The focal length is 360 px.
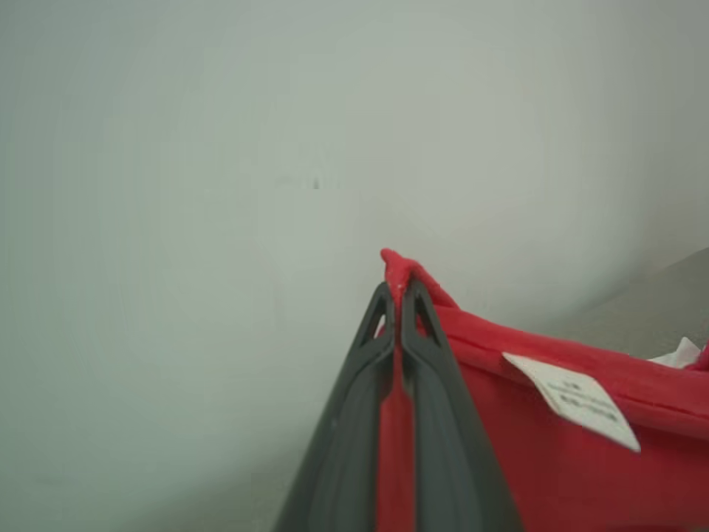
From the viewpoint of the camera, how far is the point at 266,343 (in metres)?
0.46

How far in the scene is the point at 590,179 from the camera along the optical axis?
0.53m

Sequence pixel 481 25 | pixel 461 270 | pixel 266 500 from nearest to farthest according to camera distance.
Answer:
pixel 266 500, pixel 481 25, pixel 461 270

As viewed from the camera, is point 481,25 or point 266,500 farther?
point 481,25

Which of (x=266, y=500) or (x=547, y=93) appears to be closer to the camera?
(x=266, y=500)

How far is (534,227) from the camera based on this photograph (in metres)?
0.52

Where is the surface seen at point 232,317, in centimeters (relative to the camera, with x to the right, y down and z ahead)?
(-14.1, 5.9, 43.4)

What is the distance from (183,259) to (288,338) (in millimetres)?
150

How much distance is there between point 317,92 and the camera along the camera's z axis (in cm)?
38.8

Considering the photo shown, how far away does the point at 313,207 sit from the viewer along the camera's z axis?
0.42 m

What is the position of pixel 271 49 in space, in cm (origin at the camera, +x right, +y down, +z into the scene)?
(-8.4, -21.9, 36.4)

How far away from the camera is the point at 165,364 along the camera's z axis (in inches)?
16.88

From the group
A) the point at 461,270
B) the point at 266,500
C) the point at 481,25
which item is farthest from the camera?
the point at 461,270

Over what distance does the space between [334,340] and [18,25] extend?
1.427 ft

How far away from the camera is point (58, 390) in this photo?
0.41m

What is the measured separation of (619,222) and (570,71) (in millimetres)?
273

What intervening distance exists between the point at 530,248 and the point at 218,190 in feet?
1.44

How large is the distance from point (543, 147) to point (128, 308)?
0.55 m

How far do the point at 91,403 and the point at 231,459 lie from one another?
0.585 ft

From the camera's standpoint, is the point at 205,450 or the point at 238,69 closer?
the point at 238,69

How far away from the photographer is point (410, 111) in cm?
42.0

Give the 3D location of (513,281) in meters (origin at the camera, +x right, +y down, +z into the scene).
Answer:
(0.246, 0.025, 0.544)

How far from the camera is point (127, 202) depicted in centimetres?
37.3
